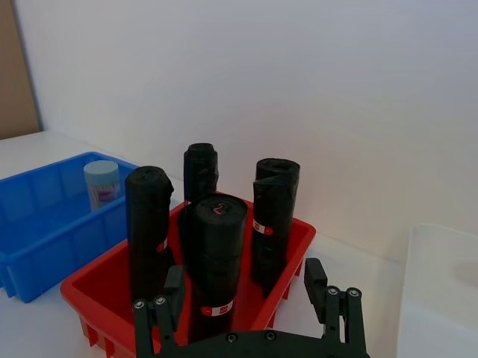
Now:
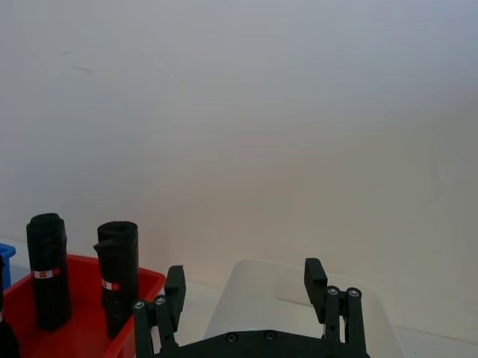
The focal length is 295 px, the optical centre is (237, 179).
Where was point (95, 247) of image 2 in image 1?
[255, 183]
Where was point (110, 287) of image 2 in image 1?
[262, 230]
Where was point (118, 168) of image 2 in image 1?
[265, 103]
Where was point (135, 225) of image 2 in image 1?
[297, 165]
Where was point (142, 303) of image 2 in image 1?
on the gripper
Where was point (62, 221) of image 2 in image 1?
[216, 153]
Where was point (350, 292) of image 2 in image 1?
on the gripper
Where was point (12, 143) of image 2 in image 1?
[161, 75]
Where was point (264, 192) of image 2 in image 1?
[457, 142]
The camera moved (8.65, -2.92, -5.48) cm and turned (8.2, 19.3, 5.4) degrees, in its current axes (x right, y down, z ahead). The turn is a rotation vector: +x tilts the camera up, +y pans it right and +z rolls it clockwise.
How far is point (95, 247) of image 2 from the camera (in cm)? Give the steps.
Same point in image 1: (255, 183)
Lens distortion: small
Corrected for the turn = (255, 183) rotated by (-8.2, -19.3, -5.4) degrees = (155, 230)
Disparity in x = 155 − 95 = 60 px
Pixels from centre = 155 − 237 = -82 px
Depth = (focal length × move right − pixels from centre × move ahead) ÷ disparity = (295 × 8.65 − (-82) × (-5.48)) ÷ 60 = (2551.75 − 449.36) ÷ 60 = 2102.39 ÷ 60 = 35.0 cm
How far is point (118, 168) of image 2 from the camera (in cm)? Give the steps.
Same point in image 1: (265, 103)
Lens distortion: small
Corrected for the turn = (265, 103) rotated by (-8.2, -19.3, -5.4) degrees = (159, 148)
Disparity in x = 159 − 118 = 41 px
Pixels from centre = 159 − 237 = -78 px
Depth = (focal length × move right − pixels from centre × move ahead) ÷ disparity = (295 × 8.65 − (-78) × (-5.48)) ÷ 41 = (2551.75 − 427.44) ÷ 41 = 2124.31 ÷ 41 = 51.8 cm
